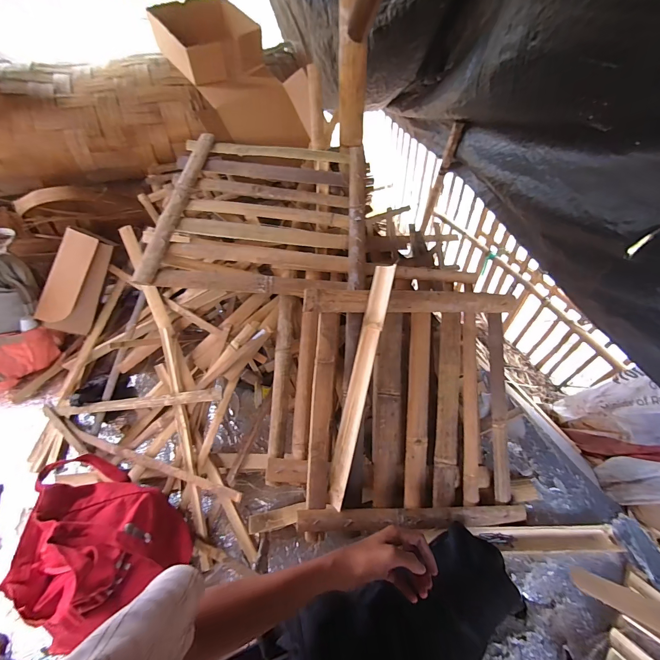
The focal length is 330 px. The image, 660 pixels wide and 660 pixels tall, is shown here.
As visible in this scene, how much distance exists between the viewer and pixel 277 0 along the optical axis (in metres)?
1.52

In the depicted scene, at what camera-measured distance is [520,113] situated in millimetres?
1128

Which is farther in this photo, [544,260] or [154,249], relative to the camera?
[544,260]

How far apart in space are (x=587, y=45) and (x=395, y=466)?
3.969 ft

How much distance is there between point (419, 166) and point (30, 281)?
2.01 m

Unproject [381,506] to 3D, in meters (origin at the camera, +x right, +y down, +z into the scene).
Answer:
(0.113, 0.384, 0.709)

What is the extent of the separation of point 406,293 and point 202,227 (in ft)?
1.75

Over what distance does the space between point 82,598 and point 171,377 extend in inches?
15.64

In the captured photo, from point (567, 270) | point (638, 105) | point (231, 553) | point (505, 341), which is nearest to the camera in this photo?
point (231, 553)

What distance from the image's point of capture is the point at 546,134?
111.2cm

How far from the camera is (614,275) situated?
3.327 ft

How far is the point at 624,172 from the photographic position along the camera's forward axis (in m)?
0.93

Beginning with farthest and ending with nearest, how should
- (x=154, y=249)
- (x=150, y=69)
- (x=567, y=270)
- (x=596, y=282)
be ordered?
(x=567, y=270) > (x=596, y=282) > (x=150, y=69) > (x=154, y=249)

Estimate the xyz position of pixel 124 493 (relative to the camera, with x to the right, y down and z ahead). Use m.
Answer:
(-0.405, 0.321, 0.642)

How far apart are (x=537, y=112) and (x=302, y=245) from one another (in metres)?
0.94

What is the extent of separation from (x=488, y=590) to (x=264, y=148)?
1.13 metres

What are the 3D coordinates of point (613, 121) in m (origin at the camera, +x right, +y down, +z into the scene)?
(0.789, -0.581, 0.909)

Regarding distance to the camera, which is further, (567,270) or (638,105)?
(567,270)

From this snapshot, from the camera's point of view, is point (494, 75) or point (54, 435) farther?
point (494, 75)

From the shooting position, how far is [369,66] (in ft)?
4.96

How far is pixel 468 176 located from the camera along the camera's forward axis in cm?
167.1

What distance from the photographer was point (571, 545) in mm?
712

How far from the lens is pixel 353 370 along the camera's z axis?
2.306 ft
